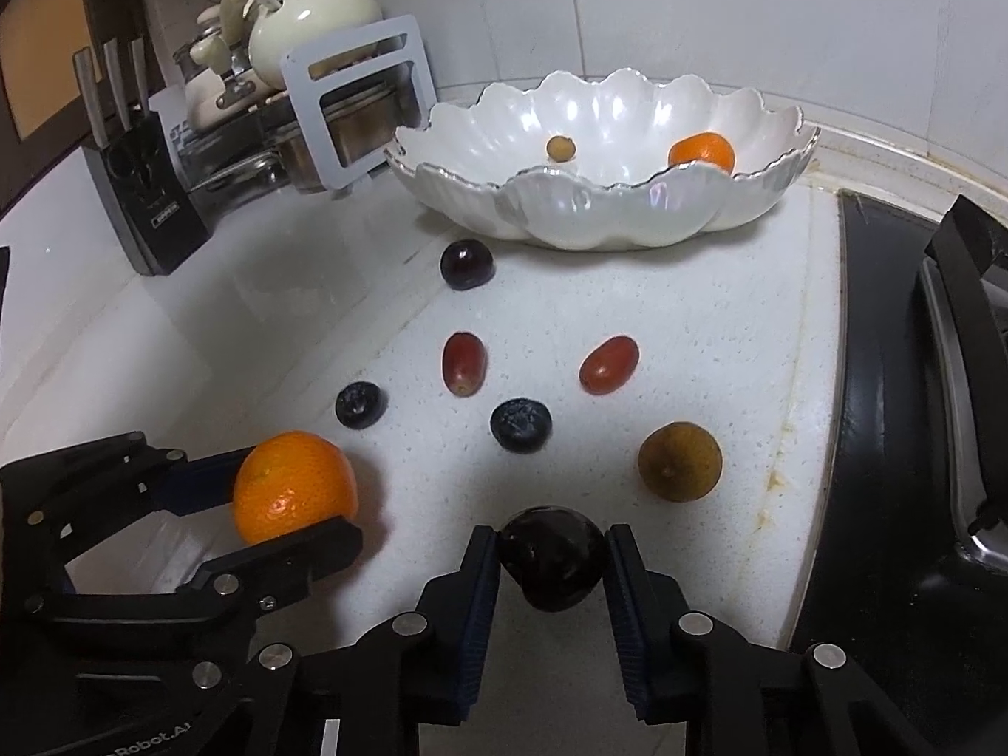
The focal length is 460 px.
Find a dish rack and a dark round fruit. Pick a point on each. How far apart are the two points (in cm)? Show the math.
Dish rack: pixel (352, 122), depth: about 37.0 cm
Dark round fruit: pixel (551, 560), depth: about 10.9 cm
Difference in the image plane: about 39.8 cm
Depth difference = 37.0 - 10.9 = 26.1 cm
Total distance = sqrt(difference in the image plane^2 + depth difference^2) = sqrt(39.8^2 + 26.1^2) = 47.6 cm
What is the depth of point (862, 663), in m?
0.098
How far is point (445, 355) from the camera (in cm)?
19.0
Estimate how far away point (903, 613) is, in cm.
10.4
